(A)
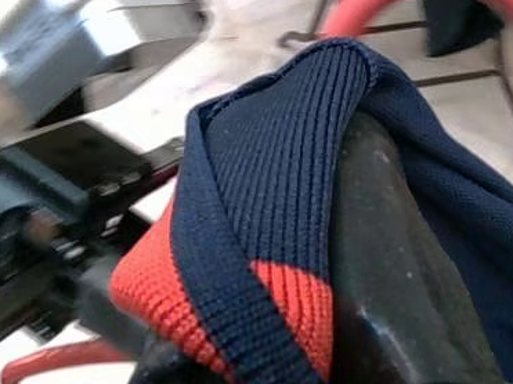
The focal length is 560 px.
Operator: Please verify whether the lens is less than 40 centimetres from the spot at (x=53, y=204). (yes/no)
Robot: Yes.
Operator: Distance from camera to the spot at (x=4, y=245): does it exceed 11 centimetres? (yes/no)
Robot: Yes.
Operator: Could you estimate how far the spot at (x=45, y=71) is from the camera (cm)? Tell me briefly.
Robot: The camera is 13.2 centimetres from the spot at (x=45, y=71).
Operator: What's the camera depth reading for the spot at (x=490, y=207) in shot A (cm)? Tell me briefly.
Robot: The depth is 9.9 centimetres.
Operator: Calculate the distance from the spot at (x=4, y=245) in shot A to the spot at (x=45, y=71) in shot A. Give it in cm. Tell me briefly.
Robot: The distance is about 5.5 centimetres.
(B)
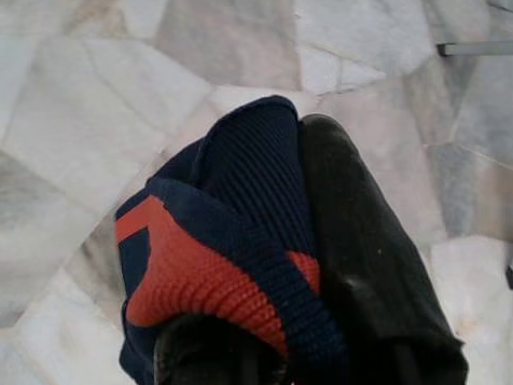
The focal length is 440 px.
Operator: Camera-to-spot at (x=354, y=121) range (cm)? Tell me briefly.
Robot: I'd estimate 79.7 centimetres.
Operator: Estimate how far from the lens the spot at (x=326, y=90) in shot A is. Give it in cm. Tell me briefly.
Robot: Depth: 7.2 centimetres.
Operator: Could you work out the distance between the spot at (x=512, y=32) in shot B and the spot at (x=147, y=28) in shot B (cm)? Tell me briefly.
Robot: About 73.1 centimetres, straight-line.
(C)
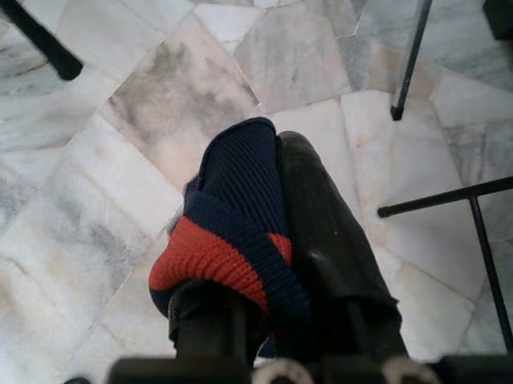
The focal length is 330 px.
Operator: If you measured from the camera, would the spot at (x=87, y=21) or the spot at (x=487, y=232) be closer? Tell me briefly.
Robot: The spot at (x=487, y=232), by the look of it.
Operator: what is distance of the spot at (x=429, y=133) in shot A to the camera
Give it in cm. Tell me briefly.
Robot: Roughly 9.4 centimetres from the viewpoint.
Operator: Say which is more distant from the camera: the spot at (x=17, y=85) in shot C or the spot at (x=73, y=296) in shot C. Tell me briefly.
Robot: I think the spot at (x=17, y=85) in shot C.
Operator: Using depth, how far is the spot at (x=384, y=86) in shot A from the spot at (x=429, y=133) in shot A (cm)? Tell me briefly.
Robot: I get 1.4 centimetres.
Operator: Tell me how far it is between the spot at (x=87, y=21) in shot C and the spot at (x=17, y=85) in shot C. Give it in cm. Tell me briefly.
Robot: Around 24.7 centimetres, point to point.
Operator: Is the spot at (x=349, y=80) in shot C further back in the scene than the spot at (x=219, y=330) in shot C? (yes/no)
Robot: Yes.
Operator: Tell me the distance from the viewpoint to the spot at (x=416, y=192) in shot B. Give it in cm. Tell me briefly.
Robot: Its depth is about 75.7 centimetres.
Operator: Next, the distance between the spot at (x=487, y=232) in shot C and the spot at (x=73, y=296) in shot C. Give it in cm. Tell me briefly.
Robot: The distance is about 90.7 centimetres.
